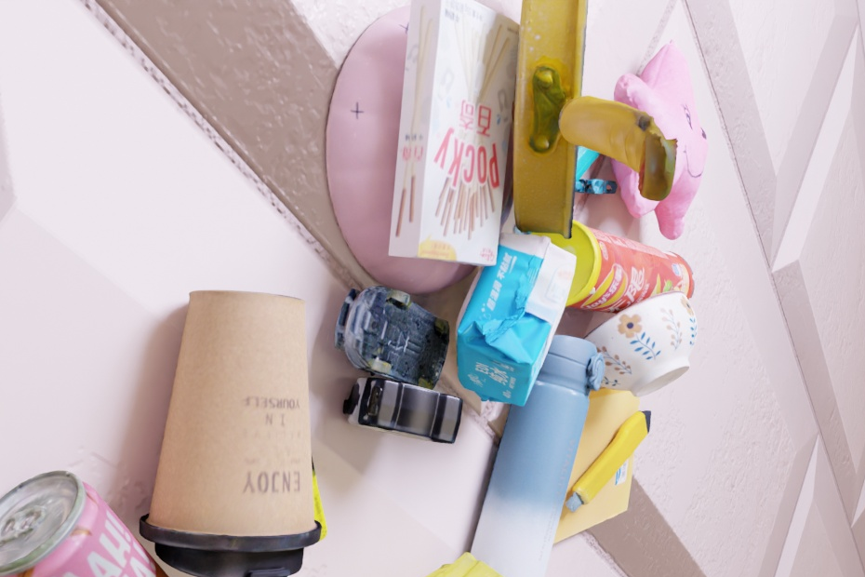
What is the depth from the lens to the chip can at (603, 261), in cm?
75.8
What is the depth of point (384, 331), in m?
0.550
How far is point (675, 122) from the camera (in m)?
0.739
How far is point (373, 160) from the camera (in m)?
0.555
